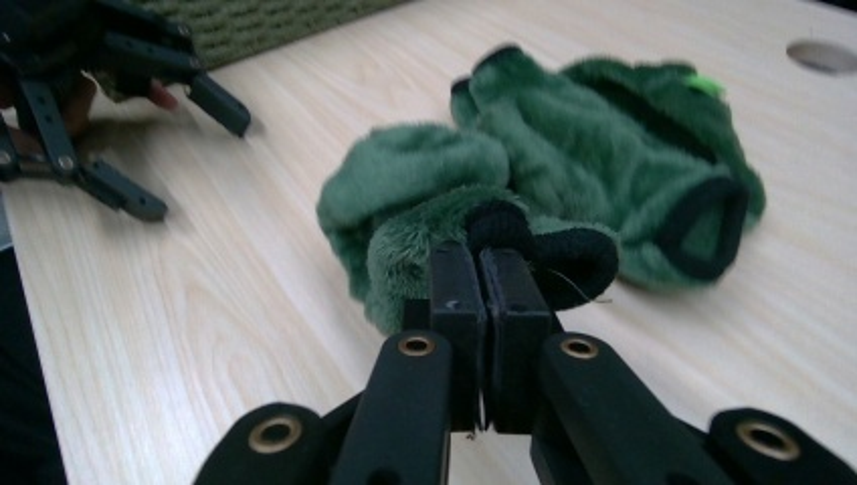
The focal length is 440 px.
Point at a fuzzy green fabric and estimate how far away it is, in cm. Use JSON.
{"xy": [617, 138], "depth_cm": 21.3}
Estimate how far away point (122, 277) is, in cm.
23.1
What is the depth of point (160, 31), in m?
0.263
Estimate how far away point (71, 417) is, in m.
0.186
